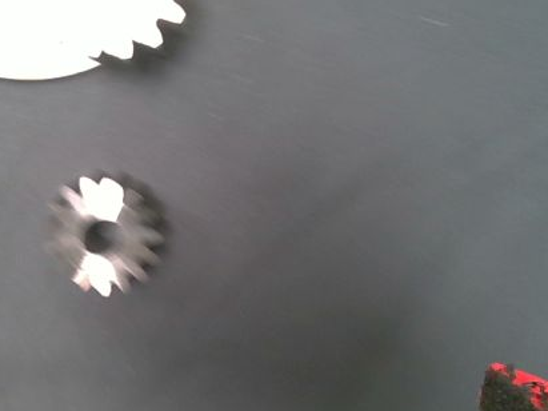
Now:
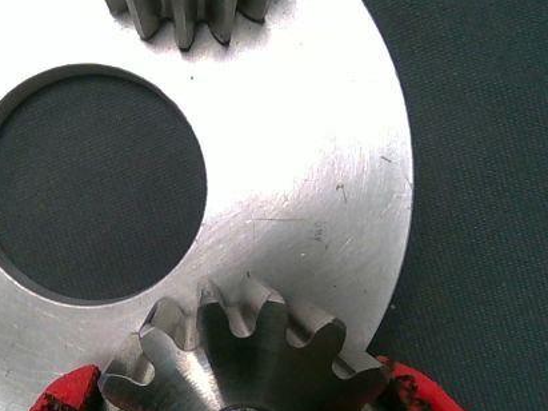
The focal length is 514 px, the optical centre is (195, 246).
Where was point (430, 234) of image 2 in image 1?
out of view
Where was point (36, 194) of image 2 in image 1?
out of view
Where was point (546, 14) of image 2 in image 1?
out of view
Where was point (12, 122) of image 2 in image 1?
out of view
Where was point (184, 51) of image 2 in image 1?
out of view
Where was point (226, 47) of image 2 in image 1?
out of view
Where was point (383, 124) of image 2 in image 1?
out of view
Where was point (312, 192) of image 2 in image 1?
out of view
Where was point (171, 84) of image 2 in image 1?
out of view
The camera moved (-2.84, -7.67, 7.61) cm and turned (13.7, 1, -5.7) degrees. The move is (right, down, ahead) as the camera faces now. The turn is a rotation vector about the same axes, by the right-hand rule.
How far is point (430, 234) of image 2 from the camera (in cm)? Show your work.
In image 1: out of view, so can't triangulate
Depth by eye ≈ 11.4 cm
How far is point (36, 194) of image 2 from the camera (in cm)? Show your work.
In image 1: out of view, so can't triangulate
Depth by eye ≈ 11.5 cm
